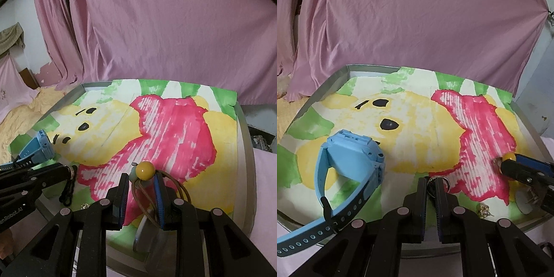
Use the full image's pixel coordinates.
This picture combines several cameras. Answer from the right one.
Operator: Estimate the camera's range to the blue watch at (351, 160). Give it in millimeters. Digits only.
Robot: 102
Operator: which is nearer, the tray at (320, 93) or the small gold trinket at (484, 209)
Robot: small gold trinket
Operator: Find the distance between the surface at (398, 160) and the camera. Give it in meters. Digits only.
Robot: 0.146
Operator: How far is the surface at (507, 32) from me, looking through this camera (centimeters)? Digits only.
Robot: 61.4
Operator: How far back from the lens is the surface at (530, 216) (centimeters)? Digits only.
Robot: 11.6
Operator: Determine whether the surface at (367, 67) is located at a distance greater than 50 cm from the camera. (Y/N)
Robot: N
